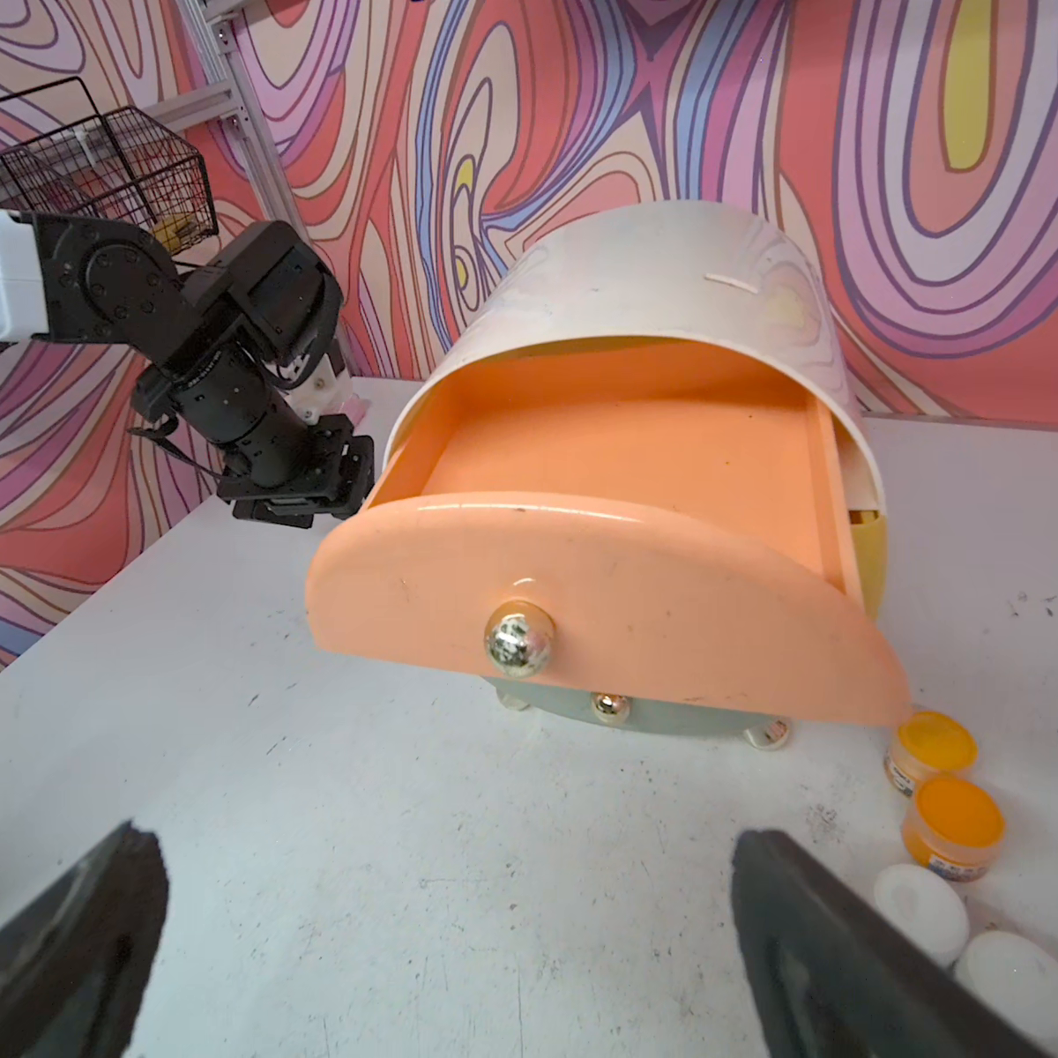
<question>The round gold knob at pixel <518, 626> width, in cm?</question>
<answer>2.2 cm</answer>
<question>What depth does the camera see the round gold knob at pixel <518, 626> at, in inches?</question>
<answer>7.5 in</answer>
